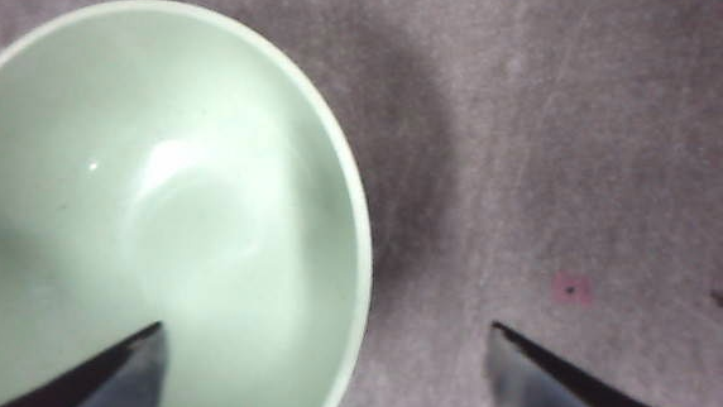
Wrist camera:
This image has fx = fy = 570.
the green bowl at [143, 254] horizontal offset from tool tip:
Left: 0.067 m
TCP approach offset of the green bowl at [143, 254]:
0.075 m
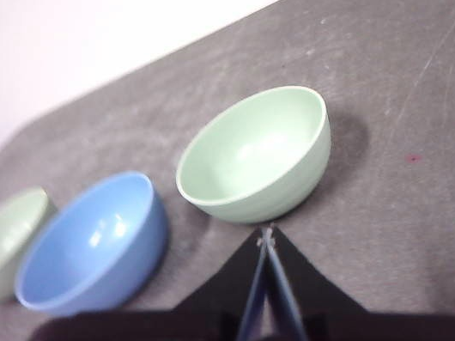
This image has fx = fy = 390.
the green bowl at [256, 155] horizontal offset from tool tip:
Left: 0.010 m
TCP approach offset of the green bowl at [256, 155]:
0.239 m
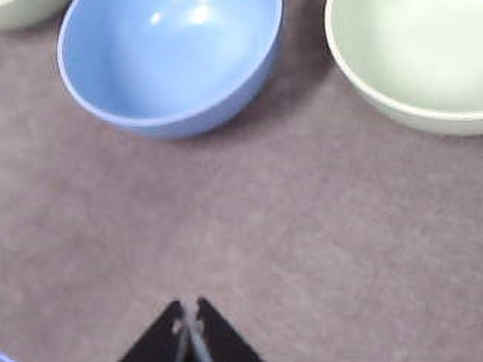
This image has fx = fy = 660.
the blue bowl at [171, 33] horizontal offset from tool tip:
Left: 0.011 m
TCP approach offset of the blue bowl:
0.336 m
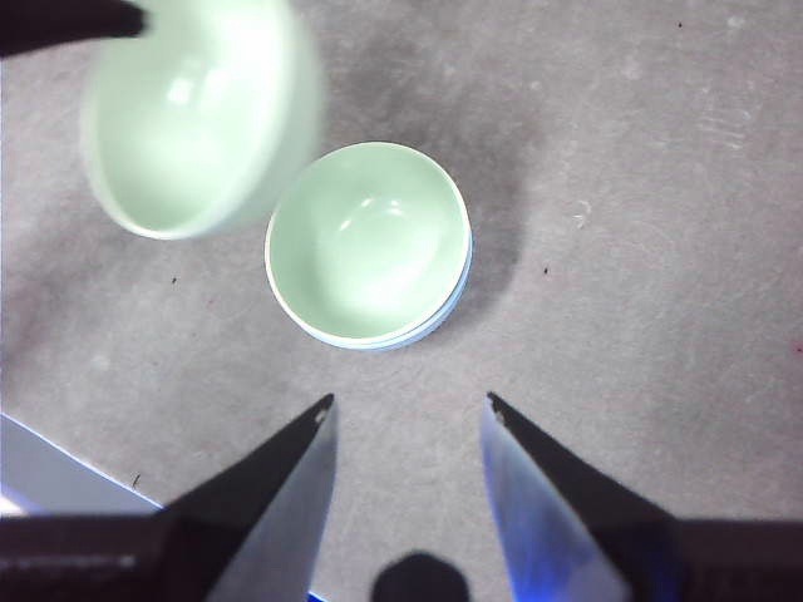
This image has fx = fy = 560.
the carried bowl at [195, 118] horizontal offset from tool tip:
Left: 0.137 m
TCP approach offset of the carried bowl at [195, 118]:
0.266 m
